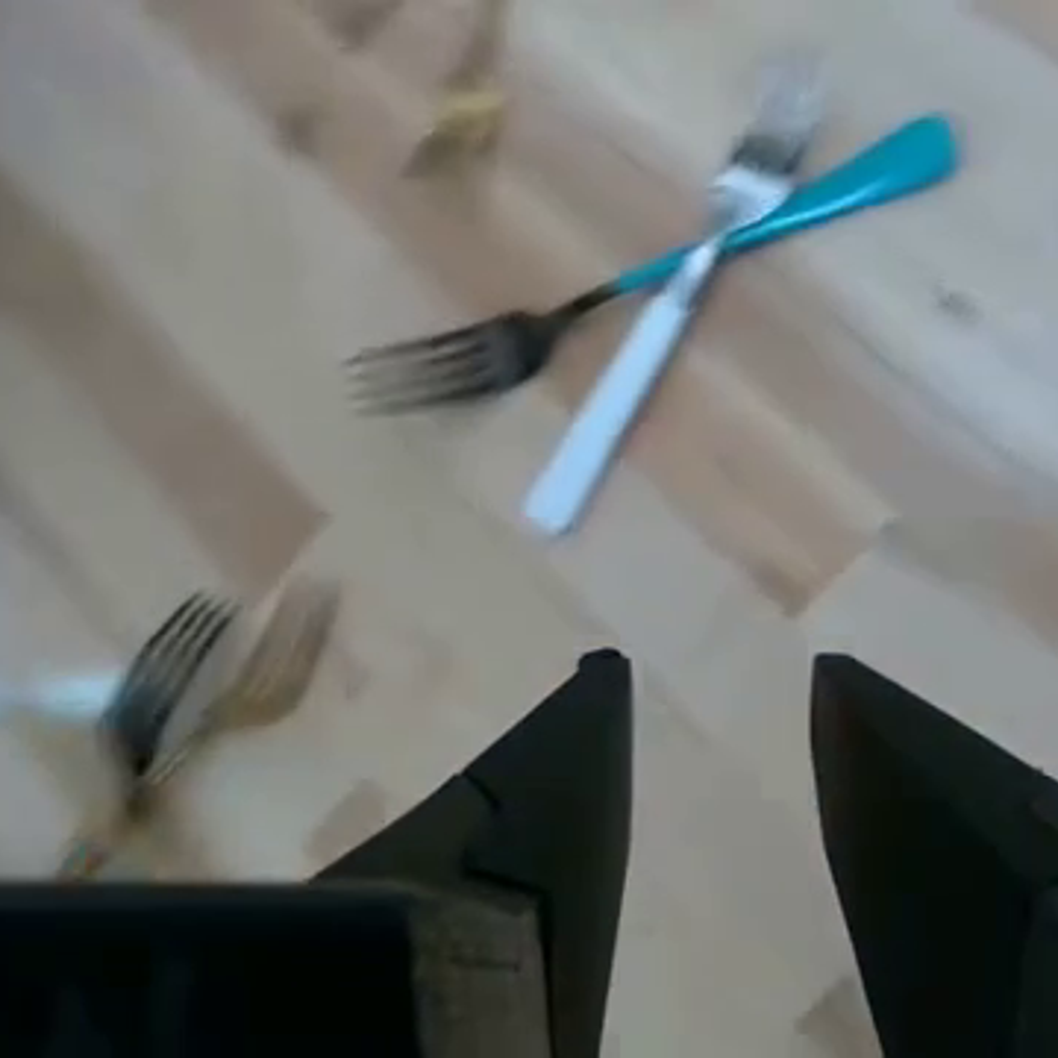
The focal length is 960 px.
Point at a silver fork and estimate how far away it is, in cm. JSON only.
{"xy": [753, 186], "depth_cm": 30.3}
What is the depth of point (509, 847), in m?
0.064
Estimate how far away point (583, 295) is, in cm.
31.8
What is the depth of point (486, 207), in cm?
33.6
